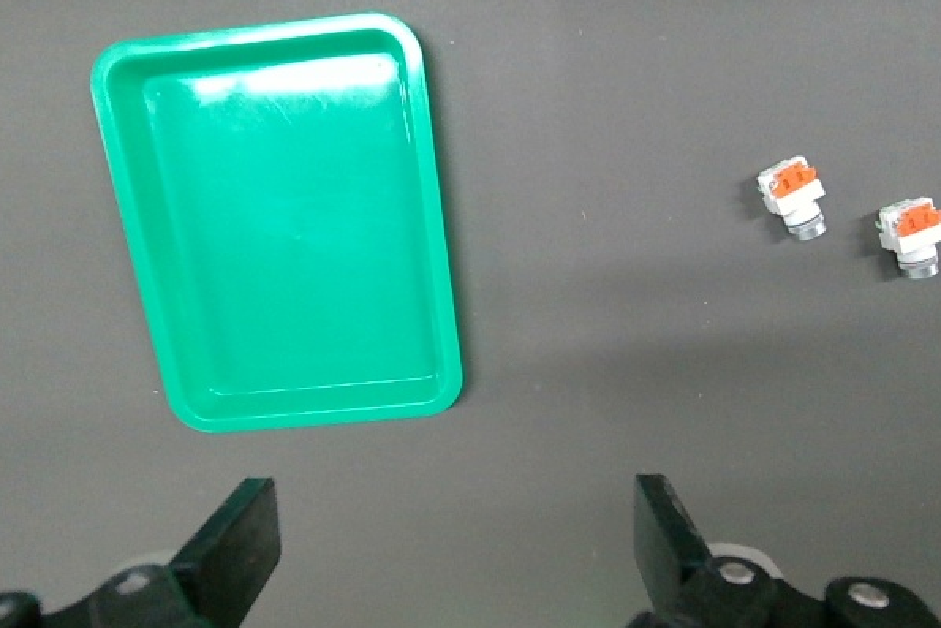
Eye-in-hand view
Lining up the fingers on the green tray at (272, 152) means moving them 7.0 inches to the left and 5.6 inches up.
To be level with the green tray at (272, 152), the gripper must still advance 14.3 inches.
